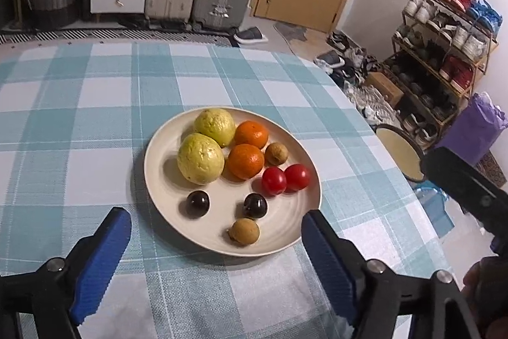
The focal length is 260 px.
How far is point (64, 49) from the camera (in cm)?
40.6
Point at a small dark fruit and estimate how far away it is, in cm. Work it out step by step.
Pixel: (197, 199)
Edge pixels: (198, 190), (198, 217)
Size in the image = 217 - 190 = 27 px
Actual size ≈ 2.5 cm
Distance from the camera = focal length × actual size / size in the image = 260 × 2.5 / 27 = 24.1 cm
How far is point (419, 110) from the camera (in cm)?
127.0
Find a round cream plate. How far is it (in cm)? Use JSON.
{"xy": [169, 190], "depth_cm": 26.1}
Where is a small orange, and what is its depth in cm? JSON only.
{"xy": [250, 132], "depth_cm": 30.5}
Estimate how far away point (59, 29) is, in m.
1.319
